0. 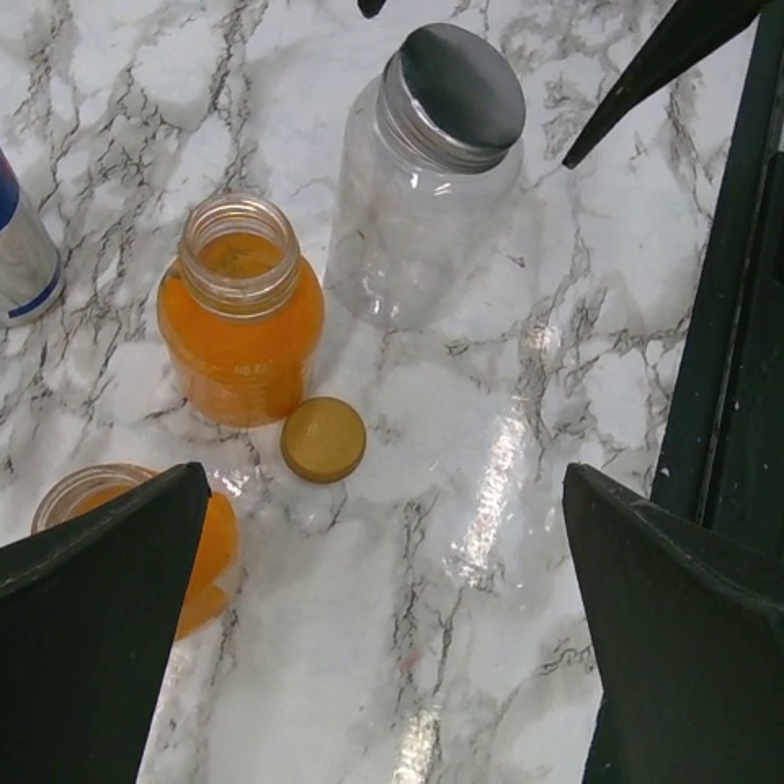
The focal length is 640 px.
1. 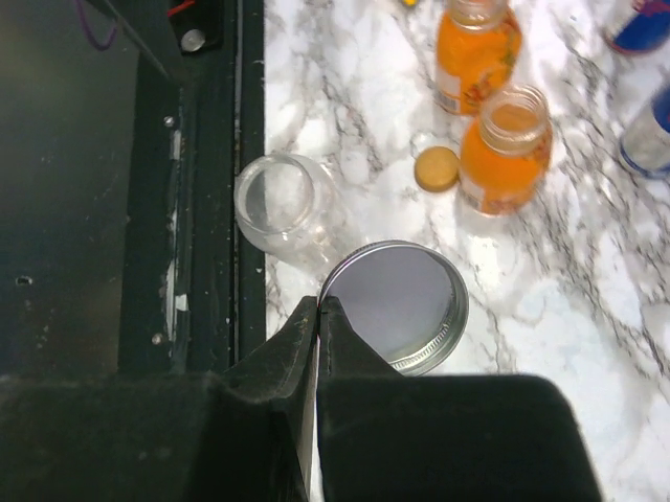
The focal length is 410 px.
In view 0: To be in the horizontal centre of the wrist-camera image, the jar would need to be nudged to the right.
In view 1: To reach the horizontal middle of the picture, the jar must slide left.
